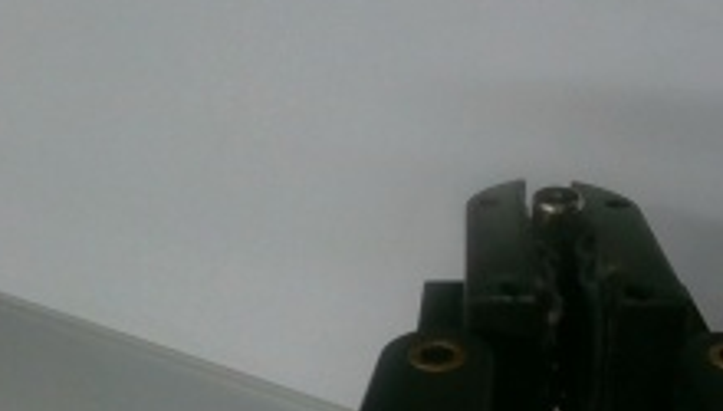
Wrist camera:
Pick the nearer of point (188, 264) and point (566, 143).
Answer: Point (566, 143)
I need to know which is nearer the camera, point (665, 4) or point (257, 182).
Answer: Point (665, 4)
How much farther from the viewer is point (405, 162) than point (606, 261), in mm? A rough figure will do. Write numbers in words.
Answer: Ninety-three millimetres
So how far away from us is point (422, 120) in this picture, in mm? A rough figure will do. Write numbers in words.
Answer: One hundred seventy-seven millimetres
Please determine how far apart point (606, 261) and point (566, 143) are. Give it in mm. A rough figure will do. Write numbers in words.
Answer: Seventy-eight millimetres
